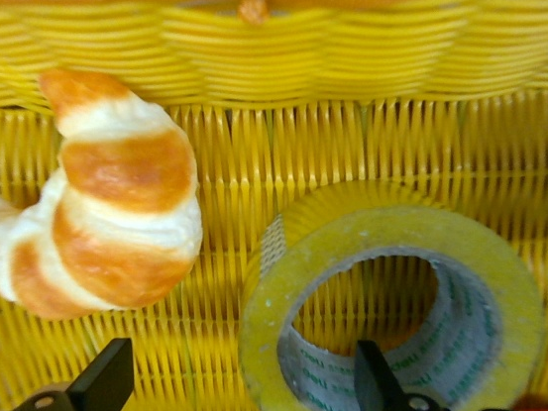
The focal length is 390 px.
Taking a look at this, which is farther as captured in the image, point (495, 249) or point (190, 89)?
point (190, 89)

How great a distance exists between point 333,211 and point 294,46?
57mm

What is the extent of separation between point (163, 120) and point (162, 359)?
0.410 feet

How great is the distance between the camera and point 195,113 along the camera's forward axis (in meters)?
0.165

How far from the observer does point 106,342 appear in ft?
0.627

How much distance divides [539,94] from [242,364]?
16.8cm

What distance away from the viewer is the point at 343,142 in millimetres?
171

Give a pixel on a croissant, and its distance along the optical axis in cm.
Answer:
(96,214), 12.6 cm

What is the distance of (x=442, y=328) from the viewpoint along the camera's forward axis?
0.177 metres

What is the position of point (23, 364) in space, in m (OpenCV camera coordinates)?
(-0.127, 0.081, 0.188)

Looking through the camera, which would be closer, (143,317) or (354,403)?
(354,403)

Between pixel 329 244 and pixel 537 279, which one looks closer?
pixel 329 244

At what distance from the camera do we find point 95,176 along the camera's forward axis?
0.125 metres

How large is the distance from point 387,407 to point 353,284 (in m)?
0.082

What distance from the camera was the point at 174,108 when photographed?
0.163 meters

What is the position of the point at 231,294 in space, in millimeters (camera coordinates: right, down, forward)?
(-21, 44, 187)

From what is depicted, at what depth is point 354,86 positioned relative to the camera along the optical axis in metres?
0.155

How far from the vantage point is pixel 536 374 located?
200 mm
